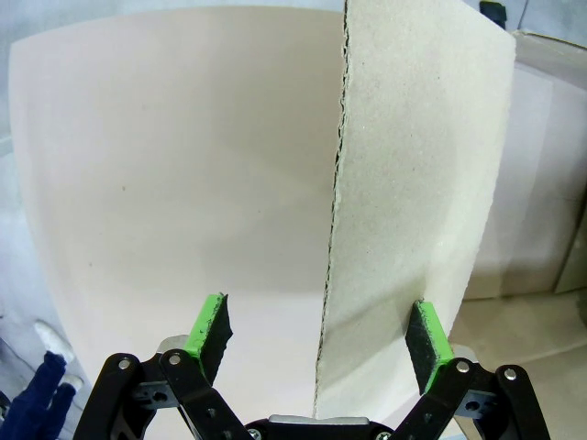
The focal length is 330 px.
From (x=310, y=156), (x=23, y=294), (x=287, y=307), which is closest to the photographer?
(x=310, y=156)

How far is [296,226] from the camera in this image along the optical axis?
0.283 metres

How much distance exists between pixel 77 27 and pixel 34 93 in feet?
0.244

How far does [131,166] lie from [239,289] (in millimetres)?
150

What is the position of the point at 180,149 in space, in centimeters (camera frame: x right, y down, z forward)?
(-9.0, -6.0, 25.0)

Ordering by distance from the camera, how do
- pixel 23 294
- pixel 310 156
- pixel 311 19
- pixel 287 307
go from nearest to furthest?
pixel 311 19, pixel 310 156, pixel 287 307, pixel 23 294

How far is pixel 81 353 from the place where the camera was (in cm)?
35.5

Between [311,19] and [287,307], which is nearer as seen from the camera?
[311,19]

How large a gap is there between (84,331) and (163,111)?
28.6cm

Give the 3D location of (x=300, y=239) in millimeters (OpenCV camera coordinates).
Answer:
(6, 13, 288)

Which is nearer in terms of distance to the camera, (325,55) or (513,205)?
(325,55)

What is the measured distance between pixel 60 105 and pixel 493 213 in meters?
0.408

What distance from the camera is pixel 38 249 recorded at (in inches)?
11.25

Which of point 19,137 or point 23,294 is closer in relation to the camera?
point 19,137

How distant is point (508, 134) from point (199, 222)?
0.935 feet

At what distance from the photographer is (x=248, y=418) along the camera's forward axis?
0.413m

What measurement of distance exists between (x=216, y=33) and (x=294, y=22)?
2.27 inches

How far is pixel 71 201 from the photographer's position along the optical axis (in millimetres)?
264

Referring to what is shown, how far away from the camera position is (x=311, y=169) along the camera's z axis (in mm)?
261

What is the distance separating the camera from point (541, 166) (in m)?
0.258

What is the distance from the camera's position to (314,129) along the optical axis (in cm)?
24.7

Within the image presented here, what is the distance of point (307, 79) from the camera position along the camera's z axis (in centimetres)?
23.0

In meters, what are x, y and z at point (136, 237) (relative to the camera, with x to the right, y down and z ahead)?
(-0.145, 0.012, 0.282)
